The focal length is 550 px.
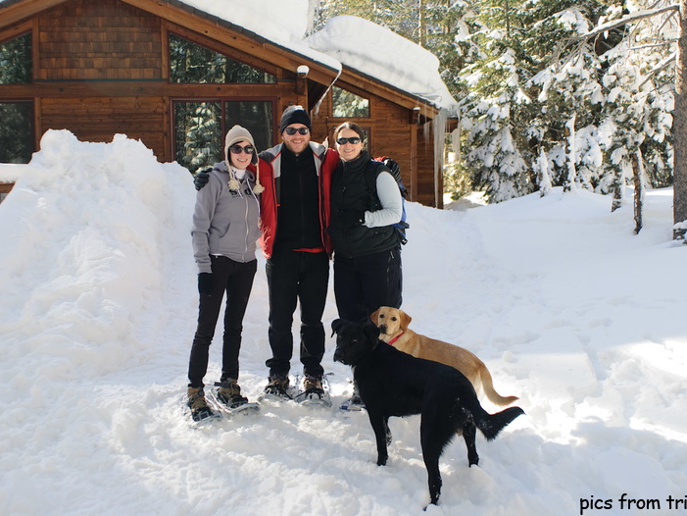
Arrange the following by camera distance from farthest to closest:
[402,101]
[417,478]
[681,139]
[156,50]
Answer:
[402,101], [156,50], [681,139], [417,478]

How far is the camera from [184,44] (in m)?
11.6

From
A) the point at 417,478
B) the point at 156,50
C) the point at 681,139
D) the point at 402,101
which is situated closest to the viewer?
the point at 417,478

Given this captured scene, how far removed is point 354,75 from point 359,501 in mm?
12619

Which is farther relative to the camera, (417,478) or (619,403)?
(619,403)

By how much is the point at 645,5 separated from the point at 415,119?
6.39 m

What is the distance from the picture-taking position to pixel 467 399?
284cm

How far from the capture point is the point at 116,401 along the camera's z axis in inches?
144

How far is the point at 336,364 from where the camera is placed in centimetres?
510

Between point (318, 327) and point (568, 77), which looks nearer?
point (318, 327)

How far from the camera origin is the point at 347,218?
382cm

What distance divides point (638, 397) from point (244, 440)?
103 inches

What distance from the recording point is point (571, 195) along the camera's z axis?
1285 centimetres

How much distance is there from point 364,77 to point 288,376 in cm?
1116

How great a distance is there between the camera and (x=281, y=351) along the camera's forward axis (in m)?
3.98

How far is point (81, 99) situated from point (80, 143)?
428 centimetres

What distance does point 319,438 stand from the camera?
342 centimetres

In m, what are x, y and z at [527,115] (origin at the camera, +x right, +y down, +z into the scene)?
(6.20, -4.80, 18.77)

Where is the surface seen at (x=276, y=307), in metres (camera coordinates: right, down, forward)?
(-0.48, 0.35, 3.94)

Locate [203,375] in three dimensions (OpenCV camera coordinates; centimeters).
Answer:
(-95, 80, 373)

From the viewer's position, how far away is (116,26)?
11.2 metres

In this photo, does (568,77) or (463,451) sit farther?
(568,77)

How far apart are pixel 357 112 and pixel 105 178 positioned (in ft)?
30.9
